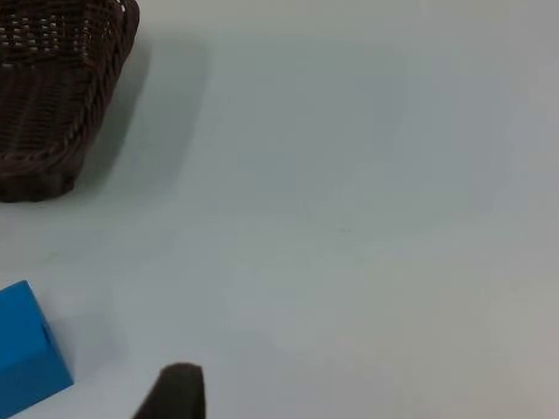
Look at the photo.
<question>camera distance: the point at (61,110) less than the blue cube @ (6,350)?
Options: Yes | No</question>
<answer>No</answer>
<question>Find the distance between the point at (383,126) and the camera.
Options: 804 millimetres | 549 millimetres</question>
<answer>549 millimetres</answer>
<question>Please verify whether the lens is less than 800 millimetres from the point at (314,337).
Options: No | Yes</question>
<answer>Yes</answer>
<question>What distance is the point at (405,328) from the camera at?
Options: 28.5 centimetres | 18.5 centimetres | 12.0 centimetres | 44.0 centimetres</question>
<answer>44.0 centimetres</answer>
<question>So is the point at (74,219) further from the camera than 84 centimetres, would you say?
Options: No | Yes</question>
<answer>No</answer>
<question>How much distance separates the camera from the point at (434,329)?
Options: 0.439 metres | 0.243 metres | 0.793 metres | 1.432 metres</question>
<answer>0.439 metres</answer>
